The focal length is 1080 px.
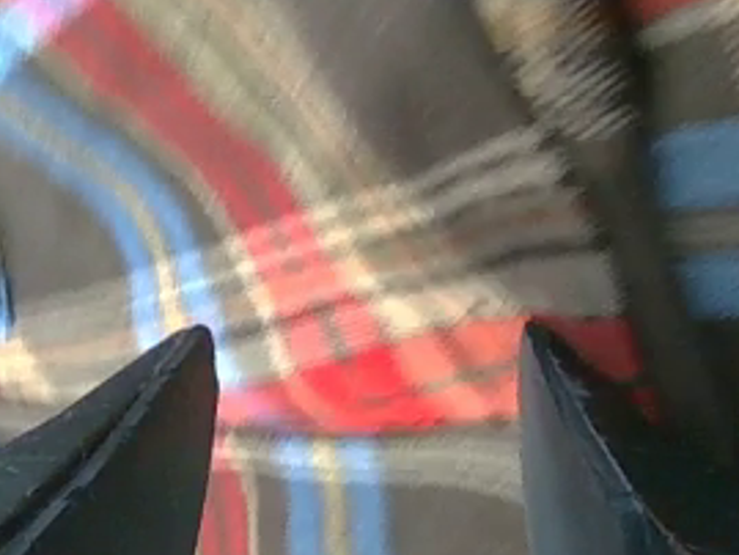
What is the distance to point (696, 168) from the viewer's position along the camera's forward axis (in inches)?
3.92

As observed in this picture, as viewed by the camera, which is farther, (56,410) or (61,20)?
(56,410)

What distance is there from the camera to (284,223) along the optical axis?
14.8cm

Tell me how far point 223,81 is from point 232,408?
0.062 m

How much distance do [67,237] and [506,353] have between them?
96 mm

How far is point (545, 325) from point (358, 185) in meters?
0.028

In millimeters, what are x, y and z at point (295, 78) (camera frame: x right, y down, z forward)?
(-9, -24, 130)

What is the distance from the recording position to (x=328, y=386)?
0.162 metres

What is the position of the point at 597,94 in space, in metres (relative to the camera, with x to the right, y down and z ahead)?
(0.022, -0.017, 0.102)

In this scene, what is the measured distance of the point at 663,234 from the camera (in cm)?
10.5

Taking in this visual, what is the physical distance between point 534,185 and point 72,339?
0.126m

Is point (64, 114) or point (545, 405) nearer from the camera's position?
point (545, 405)

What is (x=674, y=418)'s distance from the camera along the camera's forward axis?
118mm

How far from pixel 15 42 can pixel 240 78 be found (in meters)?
0.052

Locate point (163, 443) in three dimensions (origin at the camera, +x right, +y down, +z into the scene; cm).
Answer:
(-2.2, 1.8, 12.0)

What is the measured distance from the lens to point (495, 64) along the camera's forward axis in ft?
0.346

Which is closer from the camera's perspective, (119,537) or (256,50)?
(119,537)

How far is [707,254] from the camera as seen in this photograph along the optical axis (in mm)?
103

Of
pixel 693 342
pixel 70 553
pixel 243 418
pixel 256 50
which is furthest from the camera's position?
pixel 243 418

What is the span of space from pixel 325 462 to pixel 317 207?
51 millimetres

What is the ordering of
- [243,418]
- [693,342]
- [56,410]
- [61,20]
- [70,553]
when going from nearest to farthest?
1. [70,553]
2. [693,342]
3. [61,20]
4. [243,418]
5. [56,410]

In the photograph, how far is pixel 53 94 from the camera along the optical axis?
0.171m

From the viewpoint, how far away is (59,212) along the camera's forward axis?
0.636 ft
